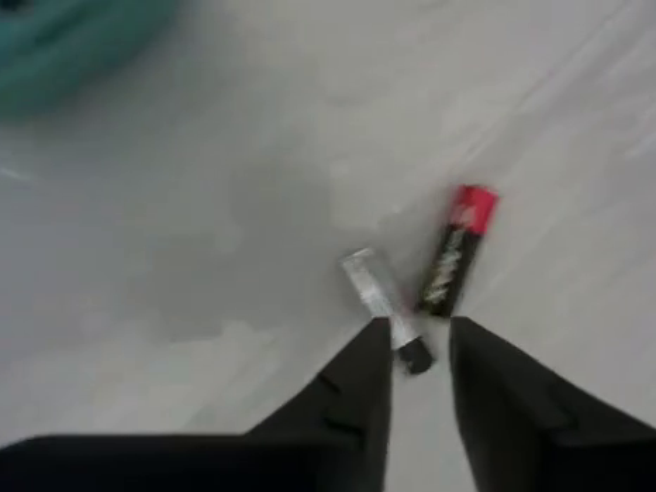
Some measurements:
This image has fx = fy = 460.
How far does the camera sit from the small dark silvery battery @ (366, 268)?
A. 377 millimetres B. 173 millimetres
B

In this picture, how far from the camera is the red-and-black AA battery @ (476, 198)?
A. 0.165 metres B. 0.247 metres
A

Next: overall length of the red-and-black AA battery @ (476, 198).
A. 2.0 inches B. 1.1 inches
A

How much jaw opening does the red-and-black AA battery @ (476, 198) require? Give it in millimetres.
13 millimetres

